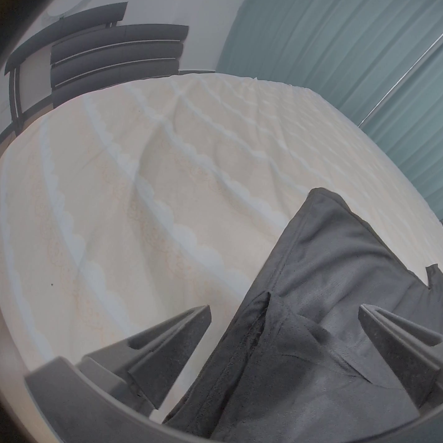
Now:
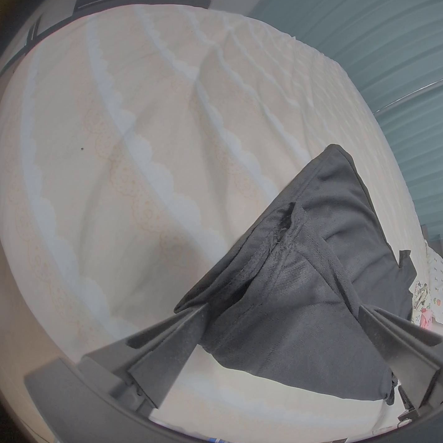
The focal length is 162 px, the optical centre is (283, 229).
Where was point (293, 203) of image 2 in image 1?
[269, 294]
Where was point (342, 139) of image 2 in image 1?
[328, 171]
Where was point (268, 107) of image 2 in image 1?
[227, 173]
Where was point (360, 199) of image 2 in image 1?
[362, 240]
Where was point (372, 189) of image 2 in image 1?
[377, 215]
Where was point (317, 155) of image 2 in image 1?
[297, 211]
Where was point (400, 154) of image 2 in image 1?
[398, 157]
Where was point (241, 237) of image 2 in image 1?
[211, 352]
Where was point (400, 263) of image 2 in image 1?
[430, 283]
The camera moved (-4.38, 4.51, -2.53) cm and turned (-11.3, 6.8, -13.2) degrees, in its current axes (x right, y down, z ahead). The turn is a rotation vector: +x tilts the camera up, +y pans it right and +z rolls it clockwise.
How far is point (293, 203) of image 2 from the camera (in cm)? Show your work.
Match in image 1: (269, 294)
Lens distortion: small
Without the rotation = (269, 294) rotated by (11.3, -6.8, 13.2) degrees = (240, 254)
Shift in x = 240 − 293 = -53 px
Pixels from centre = 240 − 283 = -43 px
Depth = (focal length × move right − pixels from centre × move ahead) / shift = (162 × (-4.38) − (-43) × (-2.53)) / (-53) = (-709.56 − 108.79) / (-53) = -818.35 / (-53) = 15.4 cm
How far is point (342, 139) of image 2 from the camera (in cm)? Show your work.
Match in image 1: (328, 171)
Lens distortion: too large to triangulate
Depth ≈ 31.2 cm
